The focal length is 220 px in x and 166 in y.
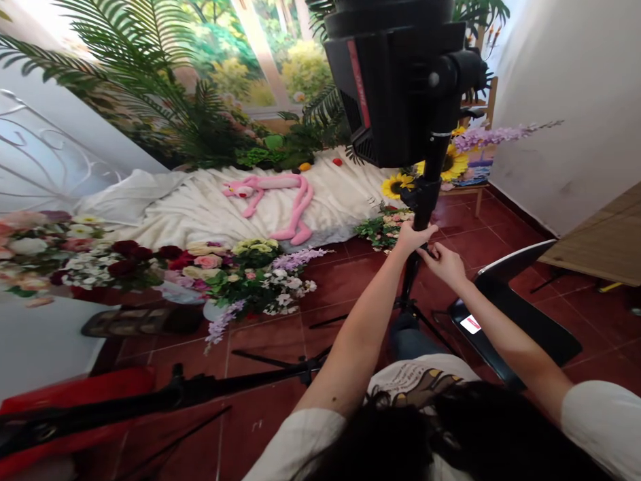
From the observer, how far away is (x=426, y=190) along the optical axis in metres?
0.28

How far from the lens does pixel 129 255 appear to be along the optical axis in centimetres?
127.7

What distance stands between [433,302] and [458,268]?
4.740ft

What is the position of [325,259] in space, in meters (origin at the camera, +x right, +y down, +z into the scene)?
(0.064, 0.241, 2.163)

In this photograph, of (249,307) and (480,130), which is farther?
(249,307)

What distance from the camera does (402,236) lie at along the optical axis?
42.0 cm

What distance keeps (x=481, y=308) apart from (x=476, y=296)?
28mm

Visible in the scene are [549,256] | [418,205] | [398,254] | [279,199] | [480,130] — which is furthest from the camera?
[279,199]

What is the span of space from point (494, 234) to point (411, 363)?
2220 millimetres

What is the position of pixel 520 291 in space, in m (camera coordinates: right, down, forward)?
(1.602, 0.569, 1.379)

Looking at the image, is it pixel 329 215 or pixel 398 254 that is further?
pixel 329 215

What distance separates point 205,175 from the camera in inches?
106.43

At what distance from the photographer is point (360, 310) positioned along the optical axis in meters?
0.32

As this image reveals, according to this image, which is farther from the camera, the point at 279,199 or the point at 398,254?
the point at 279,199

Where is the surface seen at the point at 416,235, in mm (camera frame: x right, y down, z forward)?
(182, -12, 391)

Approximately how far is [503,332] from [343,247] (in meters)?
1.77

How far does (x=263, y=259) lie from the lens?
58.75 inches

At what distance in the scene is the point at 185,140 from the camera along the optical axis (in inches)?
112.22

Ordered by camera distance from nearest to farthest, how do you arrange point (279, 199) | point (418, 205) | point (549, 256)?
point (418, 205) < point (549, 256) < point (279, 199)

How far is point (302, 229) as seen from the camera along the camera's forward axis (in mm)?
1706

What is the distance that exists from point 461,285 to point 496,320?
0.307 feet

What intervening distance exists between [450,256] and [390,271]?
0.15 metres

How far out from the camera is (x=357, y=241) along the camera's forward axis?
1970 millimetres
